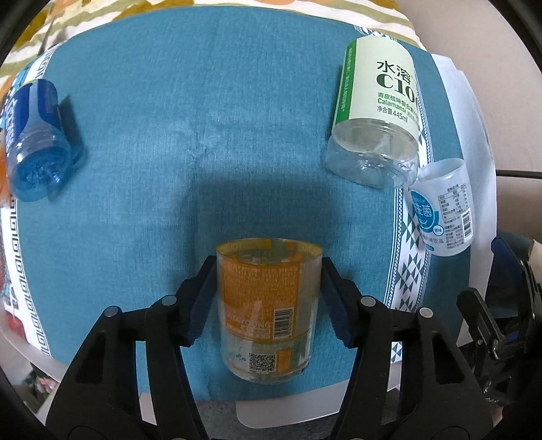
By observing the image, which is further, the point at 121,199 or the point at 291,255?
the point at 121,199

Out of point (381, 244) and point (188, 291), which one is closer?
point (188, 291)

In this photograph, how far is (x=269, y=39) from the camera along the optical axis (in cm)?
14.0

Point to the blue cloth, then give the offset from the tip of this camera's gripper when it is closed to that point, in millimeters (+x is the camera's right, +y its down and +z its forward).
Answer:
[162, 169], offset (-75, -63, 1)

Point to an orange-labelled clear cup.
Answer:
(267, 308)

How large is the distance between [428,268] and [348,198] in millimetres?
143

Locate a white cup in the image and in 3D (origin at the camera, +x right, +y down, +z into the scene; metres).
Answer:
(444,210), at (0.136, 0.001, 0.119)

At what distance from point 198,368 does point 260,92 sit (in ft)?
0.783

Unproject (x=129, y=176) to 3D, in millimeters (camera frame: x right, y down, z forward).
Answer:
(-103, -24, 127)

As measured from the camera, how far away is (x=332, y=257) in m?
0.156

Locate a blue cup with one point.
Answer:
(34, 142)

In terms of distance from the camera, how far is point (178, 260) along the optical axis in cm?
13.6

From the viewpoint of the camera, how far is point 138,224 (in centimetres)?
12.9

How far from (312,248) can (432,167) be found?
0.135 m

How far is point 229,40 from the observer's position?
0.440ft

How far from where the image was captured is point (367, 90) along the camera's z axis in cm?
10.0

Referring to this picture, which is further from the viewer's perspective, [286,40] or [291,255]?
[286,40]

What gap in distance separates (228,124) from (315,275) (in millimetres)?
115

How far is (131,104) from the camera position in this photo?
123 mm

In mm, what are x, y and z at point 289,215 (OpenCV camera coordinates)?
(14, 5, 149)

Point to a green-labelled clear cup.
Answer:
(376,112)

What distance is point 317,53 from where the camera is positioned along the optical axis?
0.148m
